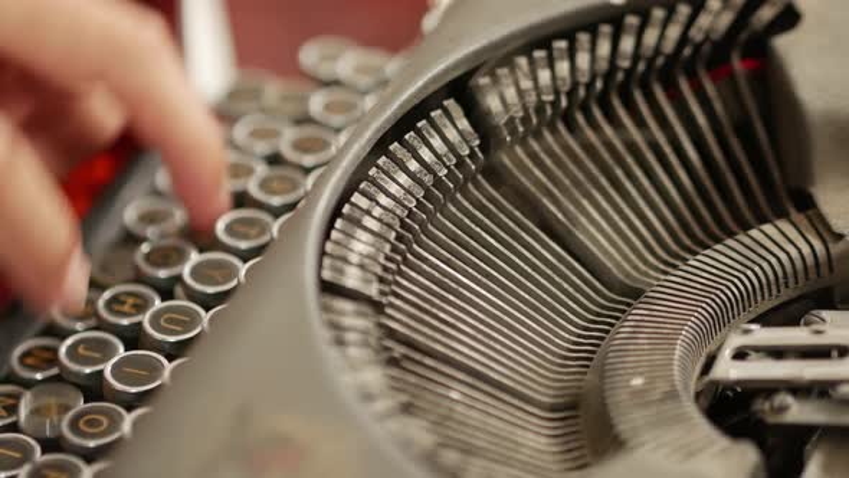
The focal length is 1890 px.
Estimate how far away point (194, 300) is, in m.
0.410
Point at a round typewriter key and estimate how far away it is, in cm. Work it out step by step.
Location: (92, 428)
Edges: (62, 442), (125, 413)
Span in pixels = √((125 - 62)² + (442 - 413)²) = 69 px
True span ≈ 1.4 cm
Distance from the camera = focal length × true span / span in pixels = 1890 × 1.4 / 69 = 38.3 cm
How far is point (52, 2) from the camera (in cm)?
33.2
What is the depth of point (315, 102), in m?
0.475
